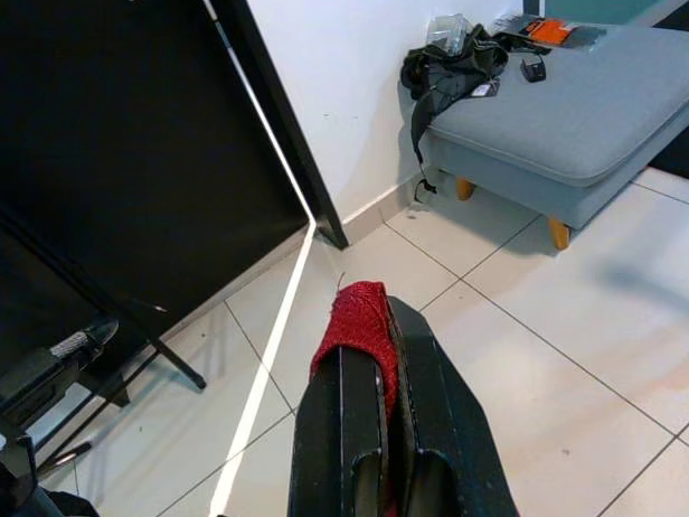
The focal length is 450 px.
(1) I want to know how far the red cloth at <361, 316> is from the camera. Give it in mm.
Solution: 87 millimeters.
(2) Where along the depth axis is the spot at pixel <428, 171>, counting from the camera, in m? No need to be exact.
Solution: 1.32 meters.
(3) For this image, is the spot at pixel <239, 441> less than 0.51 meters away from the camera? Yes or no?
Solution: No.
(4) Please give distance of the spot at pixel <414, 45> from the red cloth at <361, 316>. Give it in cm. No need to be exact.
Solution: 122 centimeters.
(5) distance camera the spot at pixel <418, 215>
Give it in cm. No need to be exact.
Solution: 137 centimeters.
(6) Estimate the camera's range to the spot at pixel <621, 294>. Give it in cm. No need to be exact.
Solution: 102 centimeters.
